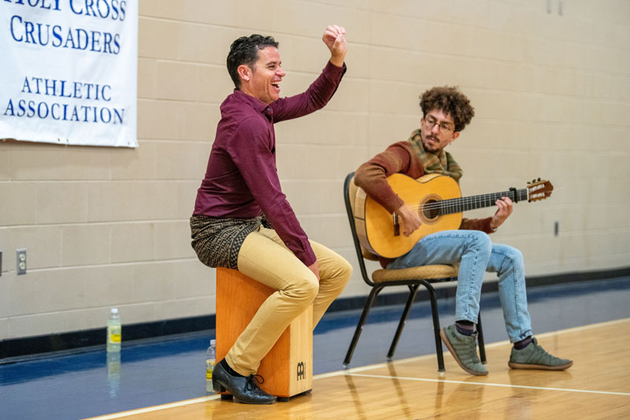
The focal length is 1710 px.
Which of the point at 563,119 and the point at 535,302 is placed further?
the point at 563,119

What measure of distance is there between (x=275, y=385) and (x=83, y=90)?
2.73m

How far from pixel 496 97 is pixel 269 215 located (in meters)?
7.11

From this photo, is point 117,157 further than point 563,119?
No

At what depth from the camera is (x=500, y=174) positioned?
12.8 meters

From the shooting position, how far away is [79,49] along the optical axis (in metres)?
8.26

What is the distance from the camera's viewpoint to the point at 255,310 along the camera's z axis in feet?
20.1

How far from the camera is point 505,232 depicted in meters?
13.1

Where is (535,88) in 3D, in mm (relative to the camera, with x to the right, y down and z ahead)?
(1723, -946, 13359)

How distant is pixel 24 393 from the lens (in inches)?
252

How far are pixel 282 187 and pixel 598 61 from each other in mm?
5246

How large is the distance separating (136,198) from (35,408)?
306cm

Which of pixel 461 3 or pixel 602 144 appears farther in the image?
pixel 602 144

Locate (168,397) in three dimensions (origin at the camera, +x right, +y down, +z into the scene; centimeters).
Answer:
(-53, 68, 625)

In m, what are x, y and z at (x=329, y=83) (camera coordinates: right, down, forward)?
(0.06, -0.48, 6.58)

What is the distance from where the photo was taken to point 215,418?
553 centimetres

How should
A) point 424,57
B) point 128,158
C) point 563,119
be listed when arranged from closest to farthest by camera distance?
point 128,158, point 424,57, point 563,119

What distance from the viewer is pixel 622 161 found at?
49.6 ft

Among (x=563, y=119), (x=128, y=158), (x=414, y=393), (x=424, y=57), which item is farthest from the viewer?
(x=563, y=119)

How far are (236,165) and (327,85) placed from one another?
34.6 inches

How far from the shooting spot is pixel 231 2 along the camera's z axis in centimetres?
956

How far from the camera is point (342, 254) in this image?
1098 cm

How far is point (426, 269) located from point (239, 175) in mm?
1338
